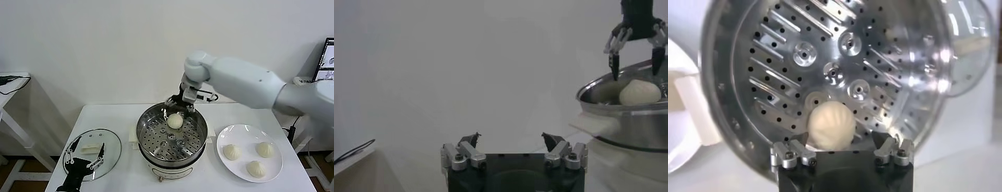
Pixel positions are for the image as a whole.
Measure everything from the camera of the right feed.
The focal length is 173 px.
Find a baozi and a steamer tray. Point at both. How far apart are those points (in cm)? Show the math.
Baozi: at (831, 124), depth ≈ 23.7 cm
Steamer tray: at (825, 52), depth ≈ 25.8 cm
Gap across the image ≈ 10.5 cm
Depth gap = 25.8 - 23.7 = 2.1 cm
Distance = √(gap across the image² + depth gap²) = √(10.5² + 2.1²) = 10.7 cm
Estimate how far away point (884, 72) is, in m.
0.29
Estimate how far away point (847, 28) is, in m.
0.26
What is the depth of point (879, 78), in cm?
29.0
